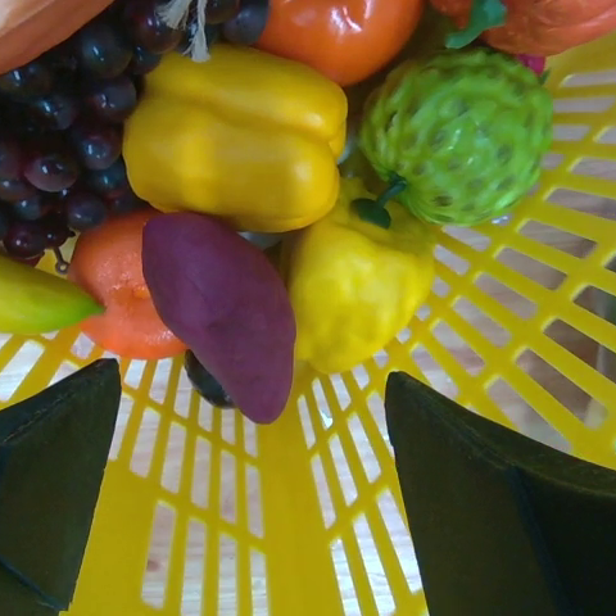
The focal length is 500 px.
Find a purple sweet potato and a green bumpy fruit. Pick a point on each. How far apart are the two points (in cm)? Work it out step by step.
Purple sweet potato: at (222, 309), depth ≈ 18.0 cm
Green bumpy fruit: at (460, 128), depth ≈ 18.8 cm
Offset across the image ≈ 11.3 cm
Depth offset = 18.8 - 18.0 = 0.8 cm
Total distance = sqrt(offset across the image^2 + depth offset^2) = sqrt(11.3^2 + 0.8^2) = 11.3 cm
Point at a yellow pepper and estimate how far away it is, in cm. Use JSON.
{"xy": [239, 135], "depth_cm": 17.3}
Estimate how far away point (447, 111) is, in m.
0.19
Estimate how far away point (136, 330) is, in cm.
23.3
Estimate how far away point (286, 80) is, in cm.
17.4
